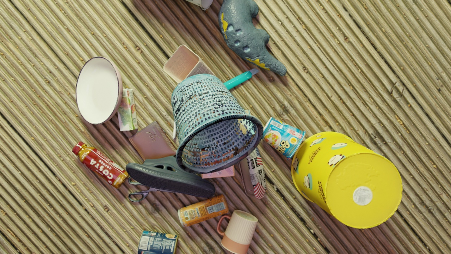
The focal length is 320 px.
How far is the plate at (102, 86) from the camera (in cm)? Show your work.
Edge pixels: (99, 56), (99, 124)
Real size ~ 19.2 cm
Size in the image = 124 - 56 = 68 px
Distance from the camera = focal length * real size / size in the image = 320 * 19.2 / 68 = 90.4 cm
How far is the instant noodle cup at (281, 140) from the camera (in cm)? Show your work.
Edge pixels: (265, 125), (299, 146)
Real size ~ 11.7 cm
Size in the image = sqrt((299 - 265)**2 + (146 - 125)**2) = 40 px
Distance from the camera = focal length * real size / size in the image = 320 * 11.7 / 40 = 93.6 cm
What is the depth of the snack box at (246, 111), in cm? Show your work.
Edge pixels: (199, 147), (250, 112)
Real size ~ 18.3 cm
Size in the image = sqrt((250 - 199)**2 + (147 - 112)**2) = 62 px
Distance from the camera = focal length * real size / size in the image = 320 * 18.3 / 62 = 94.5 cm
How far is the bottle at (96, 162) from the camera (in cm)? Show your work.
Edge pixels: (75, 145), (124, 182)
Real size ~ 18.2 cm
Size in the image = sqrt((124 - 75)**2 + (182 - 145)**2) = 61 px
Distance from the camera = focal length * real size / size in the image = 320 * 18.2 / 61 = 95.5 cm
